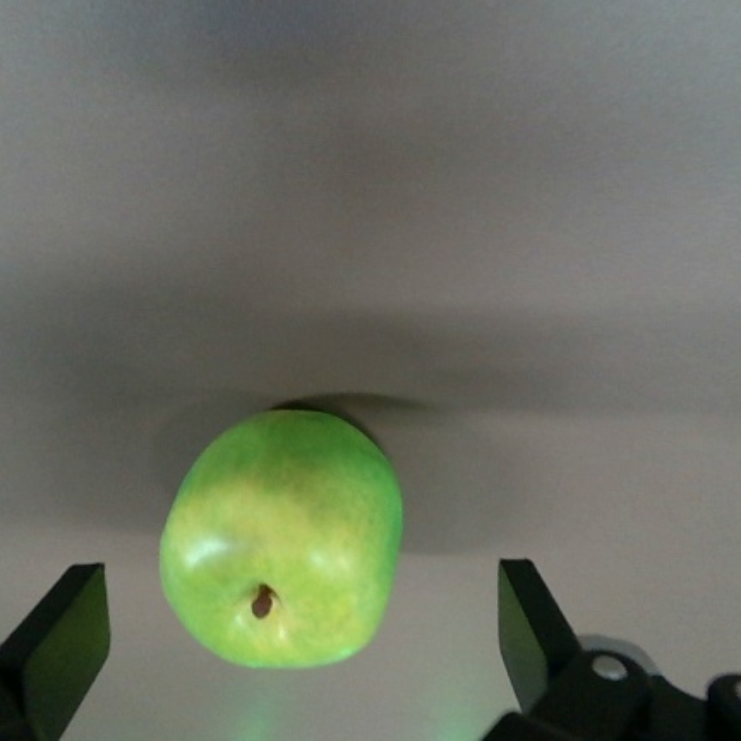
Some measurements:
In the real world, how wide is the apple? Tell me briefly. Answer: About 7.8 centimeters across.
